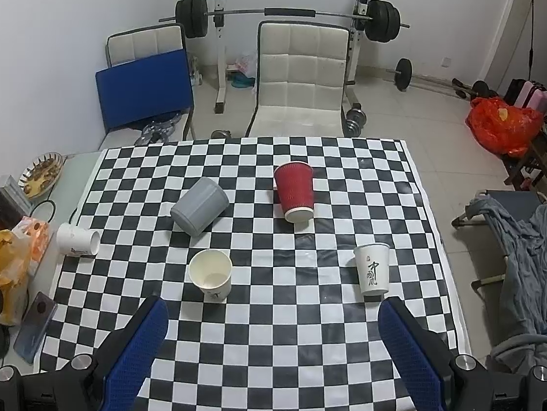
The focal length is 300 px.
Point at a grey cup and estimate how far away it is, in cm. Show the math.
Pixel: (205, 200)
Endpoints: (179, 227), (219, 186)
Apparent size = sqrt((219 - 179)^2 + (227 - 186)^2) = 57 px
Actual size ≈ 11.8 cm
Depth = focal length * actual size / apparent size = 300 * 11.8 / 57 = 62.1 cm
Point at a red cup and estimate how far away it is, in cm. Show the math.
Pixel: (294, 176)
Endpoints: (292, 161), (295, 223)
Apparent size = sqrt((295 - 292)^2 + (223 - 161)^2) = 62 px
Actual size ≈ 13.2 cm
Depth = focal length * actual size / apparent size = 300 * 13.2 / 62 = 63.9 cm
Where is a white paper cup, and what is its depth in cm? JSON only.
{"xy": [210, 266], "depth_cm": 51.0}
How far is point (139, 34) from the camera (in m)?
1.151
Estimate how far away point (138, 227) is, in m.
0.638
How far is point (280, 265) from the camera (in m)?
0.596
